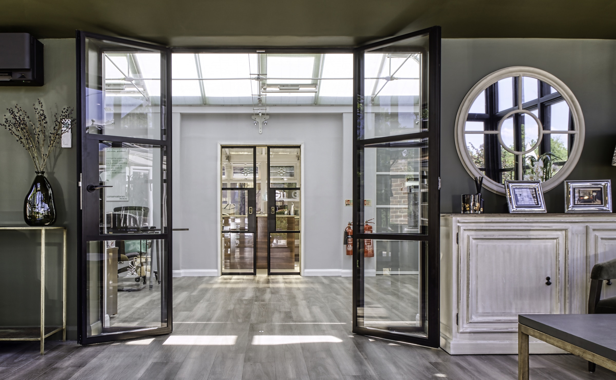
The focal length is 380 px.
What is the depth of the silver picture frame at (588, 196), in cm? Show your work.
Endpoints: (564, 196), (611, 196)
True span: about 38.5 cm
Apparent span = 611 - 564 = 47 px
Depth = focal length * true span / apparent span = 380 * 38.5 / 47 = 311.3 cm
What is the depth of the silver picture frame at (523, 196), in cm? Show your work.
Endpoints: (506, 196), (543, 196)
True span: about 30.1 cm
Apparent span = 543 - 506 = 37 px
Depth = focal length * true span / apparent span = 380 * 30.1 / 37 = 309.1 cm
